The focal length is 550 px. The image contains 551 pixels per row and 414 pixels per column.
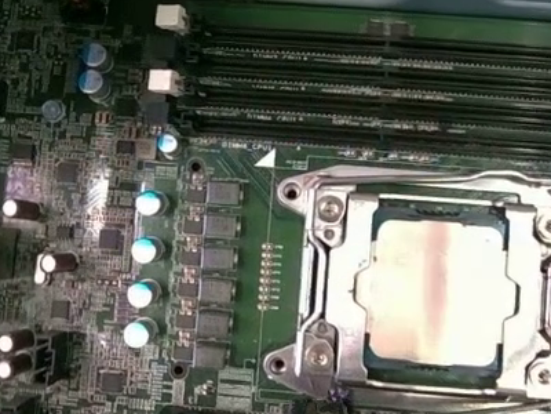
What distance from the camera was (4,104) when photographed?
186 mm

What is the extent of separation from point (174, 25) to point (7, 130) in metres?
0.070

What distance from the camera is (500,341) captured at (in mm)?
167

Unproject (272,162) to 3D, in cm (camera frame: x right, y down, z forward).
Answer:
(-0.1, -1.5, 18.1)

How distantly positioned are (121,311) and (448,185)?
0.114m

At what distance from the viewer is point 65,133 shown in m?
0.185

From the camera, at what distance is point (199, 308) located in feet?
0.581

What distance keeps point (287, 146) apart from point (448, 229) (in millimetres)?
58

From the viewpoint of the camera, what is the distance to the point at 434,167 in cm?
17.7

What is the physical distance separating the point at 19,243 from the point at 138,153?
0.050 m

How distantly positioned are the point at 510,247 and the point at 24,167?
0.161 meters

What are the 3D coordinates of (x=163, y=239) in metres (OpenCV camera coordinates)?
(-0.037, 0.011, 0.181)

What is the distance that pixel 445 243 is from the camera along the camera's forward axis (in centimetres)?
16.8

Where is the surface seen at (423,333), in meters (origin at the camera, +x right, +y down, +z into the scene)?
(0.046, 0.039, 0.167)

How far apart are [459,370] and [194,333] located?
8.5cm

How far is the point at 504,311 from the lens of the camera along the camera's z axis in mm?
168

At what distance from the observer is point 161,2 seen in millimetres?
187

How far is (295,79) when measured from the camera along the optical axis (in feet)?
0.591
